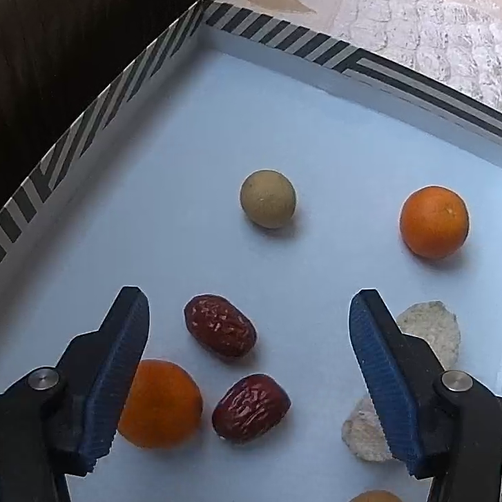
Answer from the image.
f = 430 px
Must the small orange fruit at column 434, row 215 go left or right to be in the horizontal centre of the picture?

left

Given that the tan round fruit at column 266, row 192 won't move, must the small orange fruit at column 434, row 215 go left or right to reach it?

left

Is the width of the tan round fruit at column 266, row 192 greater than 2 inches?

no

